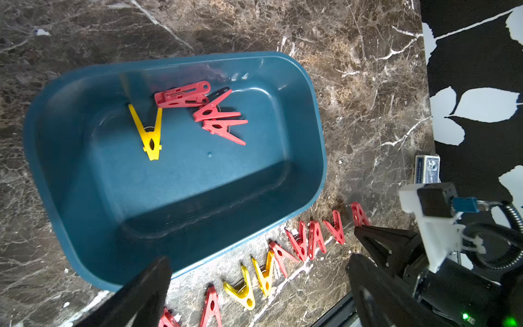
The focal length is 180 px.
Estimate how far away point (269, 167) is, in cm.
26.1
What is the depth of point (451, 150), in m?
0.48
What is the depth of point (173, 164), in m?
0.21
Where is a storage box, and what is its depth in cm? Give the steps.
Position in the image: (85, 226)
Opposite edges: (155, 60), (204, 262)
Apparent span = √((204 − 155)² + (262 − 60)²) = 208 px
True span ≈ 16.3 cm
Depth = focal length × true span / apparent span = 180 × 16.3 / 208 = 14.1 cm
